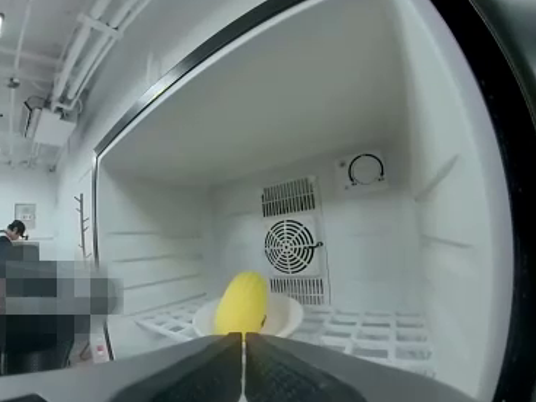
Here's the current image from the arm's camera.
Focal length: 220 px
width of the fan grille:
80 mm
